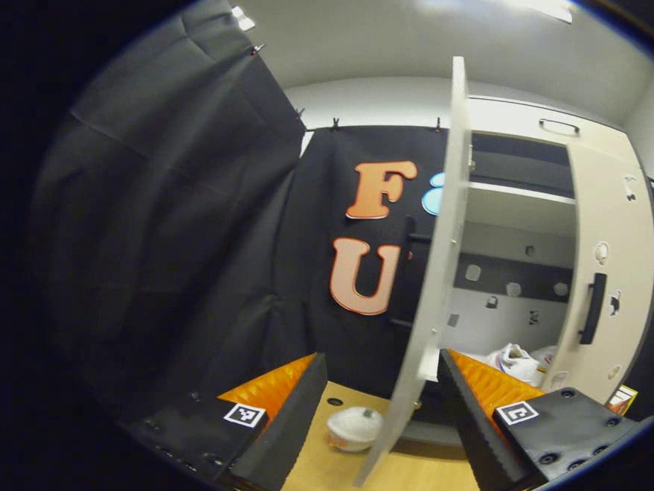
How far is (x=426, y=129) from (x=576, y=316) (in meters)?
1.075

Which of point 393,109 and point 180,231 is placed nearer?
point 180,231

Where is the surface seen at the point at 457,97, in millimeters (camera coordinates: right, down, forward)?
(149, -214, 209)

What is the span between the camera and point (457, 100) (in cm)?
20.8

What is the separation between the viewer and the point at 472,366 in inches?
3.93

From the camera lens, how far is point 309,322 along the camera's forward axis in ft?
3.356

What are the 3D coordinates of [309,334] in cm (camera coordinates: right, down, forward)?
(-9.5, 45.9, 102.2)

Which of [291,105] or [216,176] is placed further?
[291,105]

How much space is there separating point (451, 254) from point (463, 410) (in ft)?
0.491

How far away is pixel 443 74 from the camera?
134.3cm

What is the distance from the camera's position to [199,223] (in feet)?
2.139

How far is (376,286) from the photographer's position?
88.7 centimetres

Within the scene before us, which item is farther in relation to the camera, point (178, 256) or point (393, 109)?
point (393, 109)

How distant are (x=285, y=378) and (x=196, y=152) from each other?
709mm

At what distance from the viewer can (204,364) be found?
2.185 ft

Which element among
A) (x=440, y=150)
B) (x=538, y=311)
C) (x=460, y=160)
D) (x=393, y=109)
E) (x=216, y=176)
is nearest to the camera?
(x=460, y=160)

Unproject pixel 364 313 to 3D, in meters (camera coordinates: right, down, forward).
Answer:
(0.138, 0.302, 0.891)

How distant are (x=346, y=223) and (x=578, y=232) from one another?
2.734 ft

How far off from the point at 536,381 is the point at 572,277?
40.7 centimetres

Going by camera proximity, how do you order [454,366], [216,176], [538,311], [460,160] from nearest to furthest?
[454,366], [460,160], [538,311], [216,176]

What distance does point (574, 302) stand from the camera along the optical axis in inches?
9.04

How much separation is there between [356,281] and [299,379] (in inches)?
32.49

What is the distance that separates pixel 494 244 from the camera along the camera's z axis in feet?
1.905
